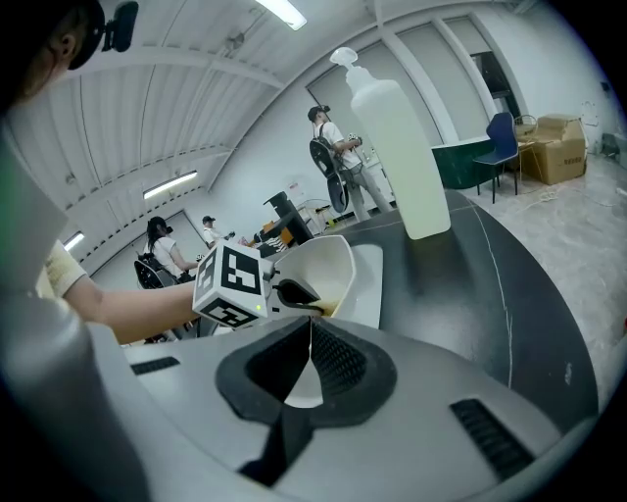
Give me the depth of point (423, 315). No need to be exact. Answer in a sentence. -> Its depth is about 0.1 m.
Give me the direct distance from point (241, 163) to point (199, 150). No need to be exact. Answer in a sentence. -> It comes to 1.1 m.
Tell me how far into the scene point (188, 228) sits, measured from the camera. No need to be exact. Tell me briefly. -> Depth: 3.7 m.
